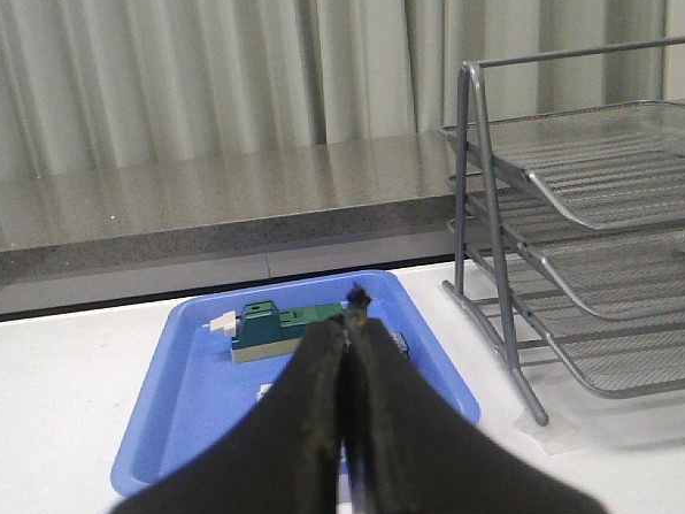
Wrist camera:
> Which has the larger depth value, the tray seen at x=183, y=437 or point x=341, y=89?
point x=341, y=89
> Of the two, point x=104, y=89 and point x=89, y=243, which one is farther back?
point x=104, y=89
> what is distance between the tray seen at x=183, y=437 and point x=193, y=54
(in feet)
3.4 feet
